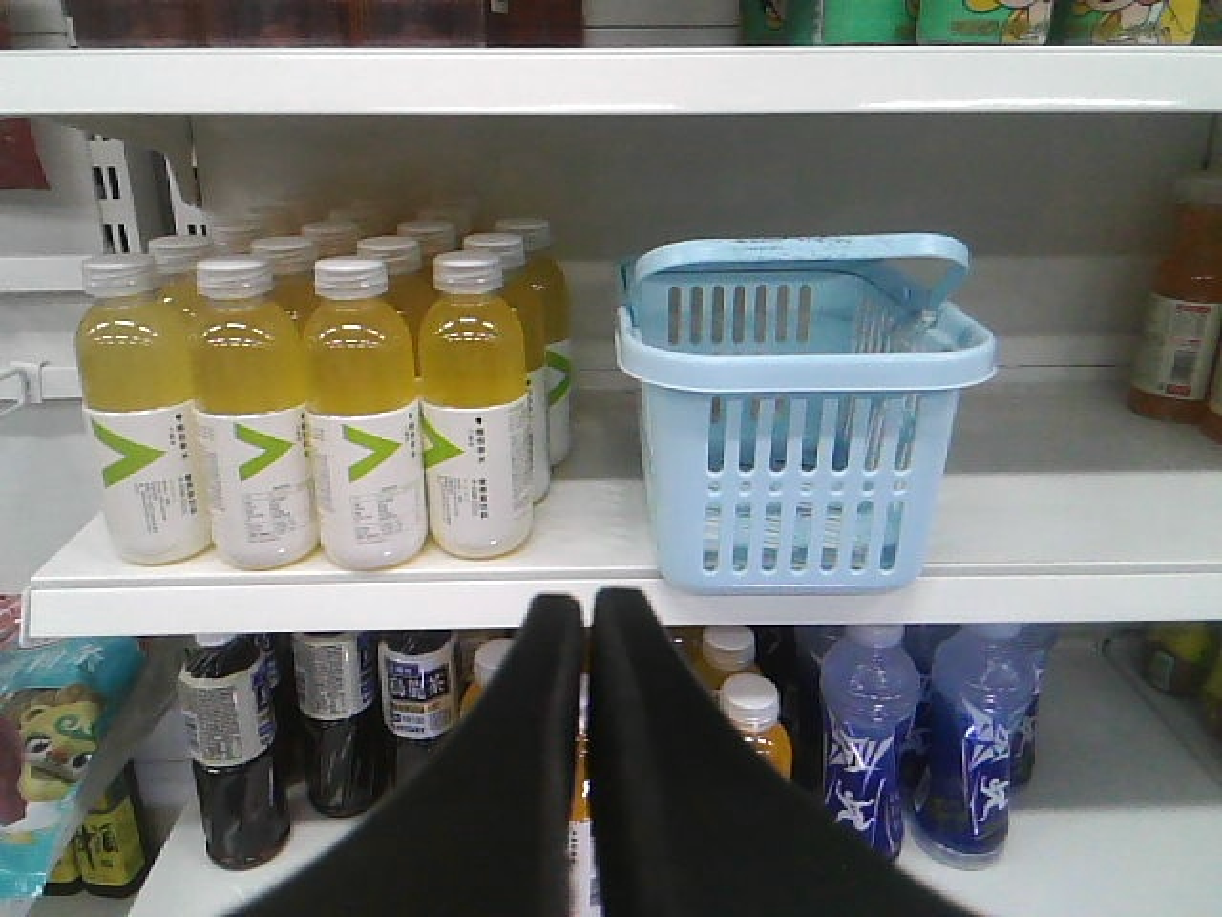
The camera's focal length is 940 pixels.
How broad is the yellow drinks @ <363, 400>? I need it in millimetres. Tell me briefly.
Width-wise, the yellow drinks @ <363, 400> comes in at 63 millimetres.
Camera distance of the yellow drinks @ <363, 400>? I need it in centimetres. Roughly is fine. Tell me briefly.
The distance between the lens and the yellow drinks @ <363, 400> is 53 centimetres.
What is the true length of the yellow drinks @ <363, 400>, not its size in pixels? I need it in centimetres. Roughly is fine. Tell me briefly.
The physical length of the yellow drinks @ <363, 400> comes to roughly 19 centimetres.
